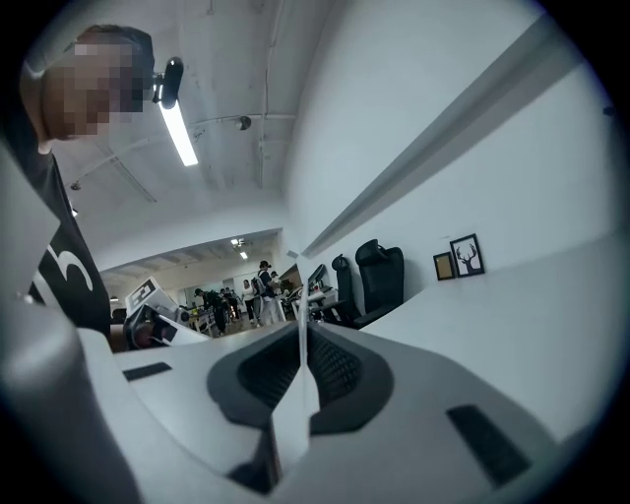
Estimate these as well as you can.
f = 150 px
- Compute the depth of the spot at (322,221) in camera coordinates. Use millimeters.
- 1581 millimeters
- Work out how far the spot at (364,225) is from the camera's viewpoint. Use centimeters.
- 120.0 centimeters
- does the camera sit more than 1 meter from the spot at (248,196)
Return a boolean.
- True
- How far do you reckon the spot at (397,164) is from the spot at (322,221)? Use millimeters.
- 975 millimeters
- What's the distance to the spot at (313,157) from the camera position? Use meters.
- 1.414 meters
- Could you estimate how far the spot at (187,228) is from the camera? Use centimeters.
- 218.3 centimeters
